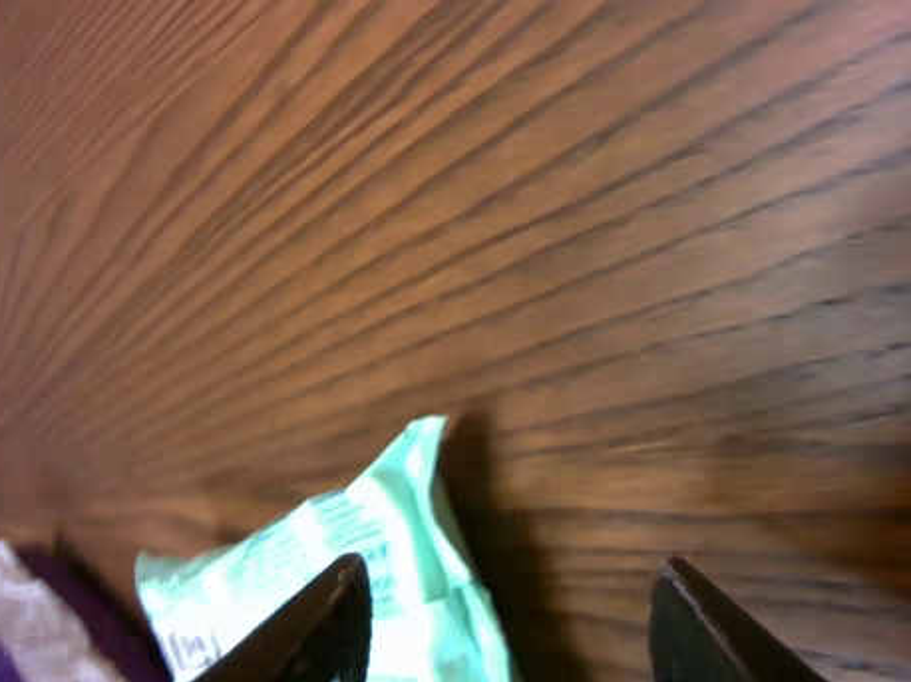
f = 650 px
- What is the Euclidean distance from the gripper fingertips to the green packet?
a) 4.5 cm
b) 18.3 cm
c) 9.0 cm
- a
